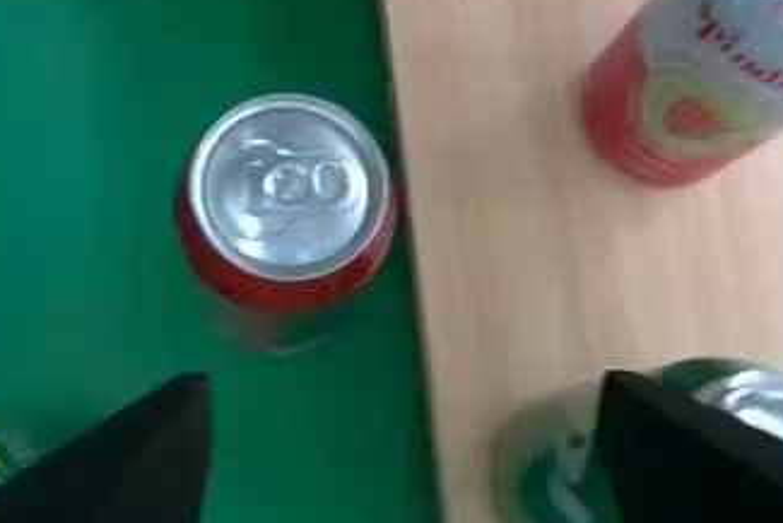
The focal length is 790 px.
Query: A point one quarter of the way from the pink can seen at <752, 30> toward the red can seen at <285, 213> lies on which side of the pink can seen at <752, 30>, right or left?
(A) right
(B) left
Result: B
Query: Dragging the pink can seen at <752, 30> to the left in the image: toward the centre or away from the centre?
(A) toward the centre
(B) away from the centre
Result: A
